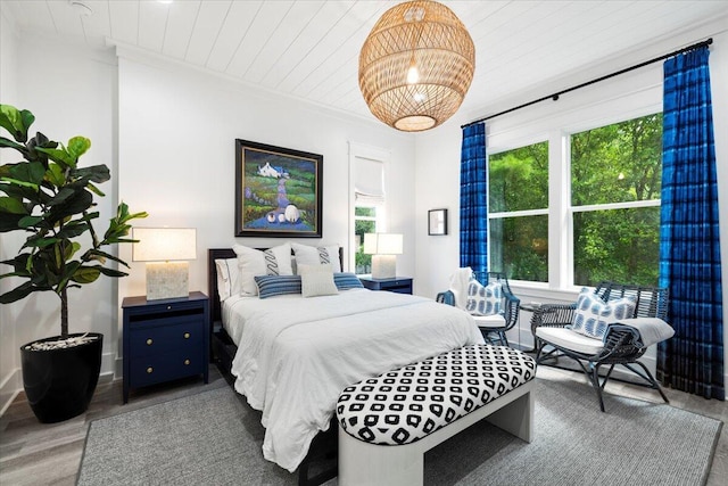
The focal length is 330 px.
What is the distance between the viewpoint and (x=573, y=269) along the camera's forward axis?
3.56m

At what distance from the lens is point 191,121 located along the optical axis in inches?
130

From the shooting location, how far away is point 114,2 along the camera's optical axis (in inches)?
94.3

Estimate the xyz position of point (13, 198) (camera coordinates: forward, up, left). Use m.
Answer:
(2.06, 0.28, 2.19)

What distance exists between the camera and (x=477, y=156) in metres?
4.18

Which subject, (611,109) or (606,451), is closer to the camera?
(606,451)

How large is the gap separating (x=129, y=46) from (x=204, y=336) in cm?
261

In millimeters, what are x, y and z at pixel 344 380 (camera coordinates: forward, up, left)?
(1757, -733, 106)

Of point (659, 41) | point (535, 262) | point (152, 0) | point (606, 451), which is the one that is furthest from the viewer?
point (535, 262)

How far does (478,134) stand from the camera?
13.7 ft

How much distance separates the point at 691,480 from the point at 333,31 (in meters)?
3.63

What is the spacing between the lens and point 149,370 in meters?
2.55

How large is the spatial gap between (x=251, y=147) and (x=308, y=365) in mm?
2711

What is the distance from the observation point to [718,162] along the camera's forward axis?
2.59m

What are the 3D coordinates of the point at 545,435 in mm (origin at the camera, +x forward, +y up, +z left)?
(2068, -1205, -1137)

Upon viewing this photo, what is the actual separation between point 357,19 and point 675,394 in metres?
3.83

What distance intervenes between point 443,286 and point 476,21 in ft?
10.4

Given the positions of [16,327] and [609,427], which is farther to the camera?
[16,327]

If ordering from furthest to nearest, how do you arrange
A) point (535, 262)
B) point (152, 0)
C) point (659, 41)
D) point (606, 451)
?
point (535, 262) > point (659, 41) > point (152, 0) > point (606, 451)

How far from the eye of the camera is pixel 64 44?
283 cm

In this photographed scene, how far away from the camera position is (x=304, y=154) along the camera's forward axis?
3953mm

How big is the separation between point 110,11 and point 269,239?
2.28 m

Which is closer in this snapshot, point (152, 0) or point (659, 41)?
point (152, 0)
